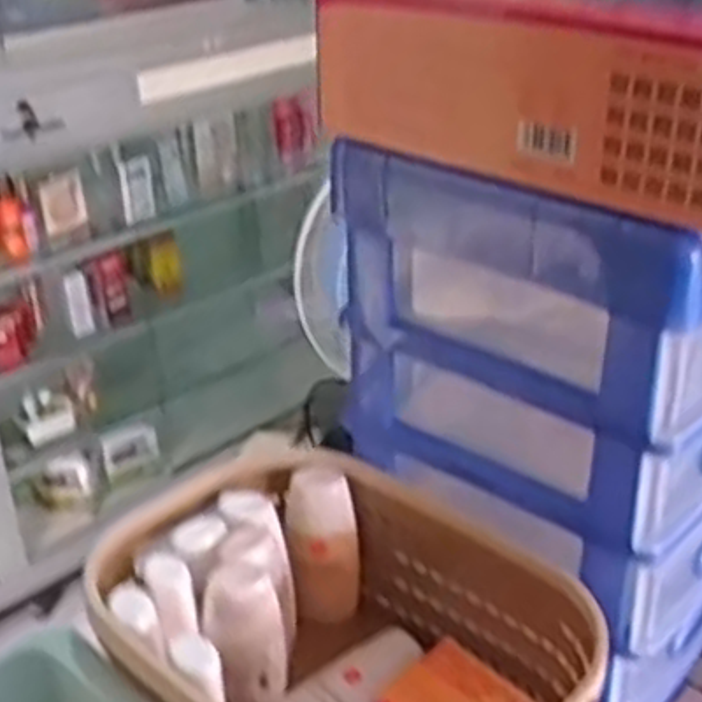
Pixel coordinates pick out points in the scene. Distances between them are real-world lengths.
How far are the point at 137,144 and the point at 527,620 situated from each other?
60.21 inches

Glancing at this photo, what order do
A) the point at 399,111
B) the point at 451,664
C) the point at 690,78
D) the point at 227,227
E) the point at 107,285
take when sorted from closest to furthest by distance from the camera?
1. the point at 690,78
2. the point at 399,111
3. the point at 451,664
4. the point at 107,285
5. the point at 227,227

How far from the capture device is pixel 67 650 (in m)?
0.457

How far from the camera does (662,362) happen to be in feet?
1.322

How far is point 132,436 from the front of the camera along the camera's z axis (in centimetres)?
205.5

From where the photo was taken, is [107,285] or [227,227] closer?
[107,285]

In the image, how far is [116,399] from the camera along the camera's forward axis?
2.078 m

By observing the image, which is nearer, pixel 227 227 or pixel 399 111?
pixel 399 111

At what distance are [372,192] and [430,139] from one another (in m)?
0.046

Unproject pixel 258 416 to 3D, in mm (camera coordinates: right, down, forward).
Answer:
(-202, 145, 2363)

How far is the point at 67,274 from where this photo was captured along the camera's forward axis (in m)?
1.949

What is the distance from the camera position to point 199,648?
1.452ft

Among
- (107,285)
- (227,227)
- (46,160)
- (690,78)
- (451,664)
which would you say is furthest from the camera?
(227,227)

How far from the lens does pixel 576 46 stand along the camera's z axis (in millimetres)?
366

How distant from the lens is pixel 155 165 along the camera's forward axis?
6.354 ft

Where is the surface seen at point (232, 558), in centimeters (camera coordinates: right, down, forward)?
(-5.4, 9.5, 49.1)

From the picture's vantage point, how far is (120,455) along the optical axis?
2.043 metres

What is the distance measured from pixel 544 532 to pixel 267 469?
14.9 cm

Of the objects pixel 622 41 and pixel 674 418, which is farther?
pixel 674 418

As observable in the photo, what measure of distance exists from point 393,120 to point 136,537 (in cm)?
23.1

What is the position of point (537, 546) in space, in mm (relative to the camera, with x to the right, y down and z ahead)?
(85, 89, 476)

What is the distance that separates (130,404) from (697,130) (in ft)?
5.972

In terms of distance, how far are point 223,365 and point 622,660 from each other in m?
1.861
